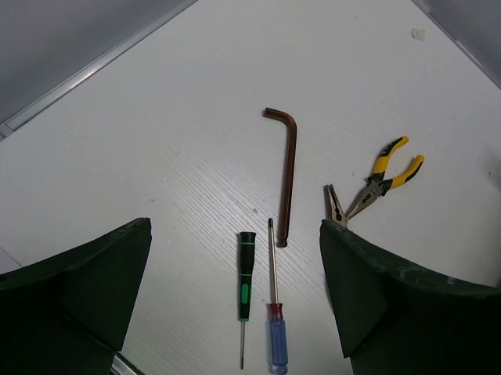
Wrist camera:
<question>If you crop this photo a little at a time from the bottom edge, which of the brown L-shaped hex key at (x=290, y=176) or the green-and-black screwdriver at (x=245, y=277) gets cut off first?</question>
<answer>The green-and-black screwdriver</answer>
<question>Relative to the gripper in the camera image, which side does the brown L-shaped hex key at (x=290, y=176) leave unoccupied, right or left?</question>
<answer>Left</answer>
